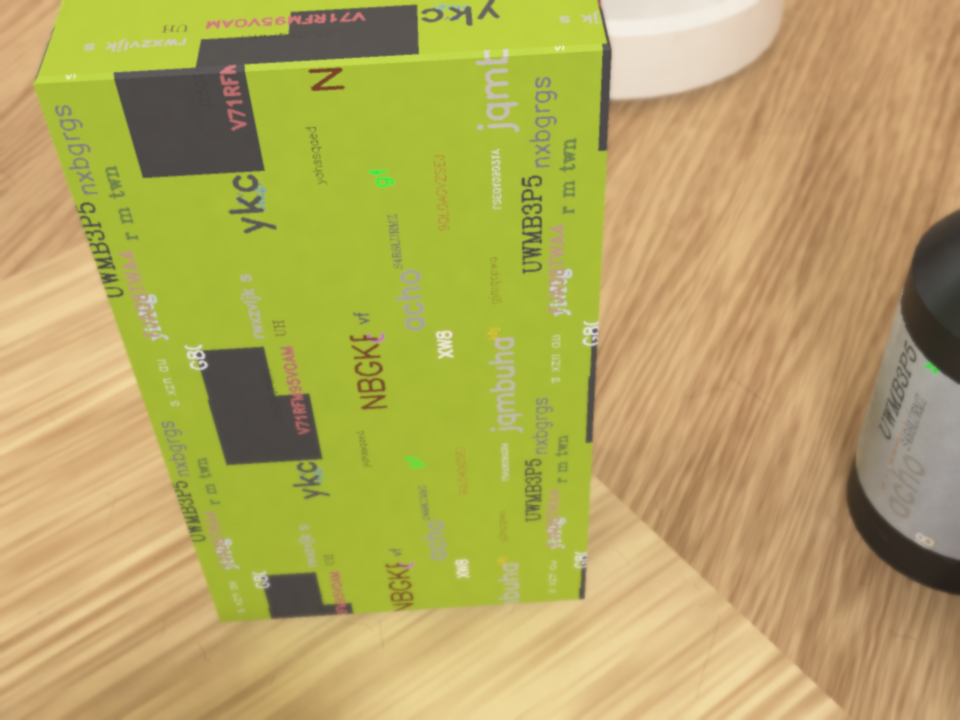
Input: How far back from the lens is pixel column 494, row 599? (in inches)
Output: Relative to the camera, pixel column 494, row 599 sits at a depth of 12.5 inches.
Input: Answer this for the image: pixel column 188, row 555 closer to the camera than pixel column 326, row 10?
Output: no
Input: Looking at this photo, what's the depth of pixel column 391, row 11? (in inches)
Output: In this image, the depth of pixel column 391, row 11 is roughly 8.3 inches.
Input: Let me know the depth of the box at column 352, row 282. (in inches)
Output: The distance between the lens and the box at column 352, row 282 is 9.3 inches.
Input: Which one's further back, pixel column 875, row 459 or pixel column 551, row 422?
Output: Between pixel column 875, row 459 and pixel column 551, row 422, the greater distance from the camera belongs to pixel column 875, row 459.
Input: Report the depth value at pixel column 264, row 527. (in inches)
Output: Pixel column 264, row 527 has a depth from the camera of 11.4 inches.
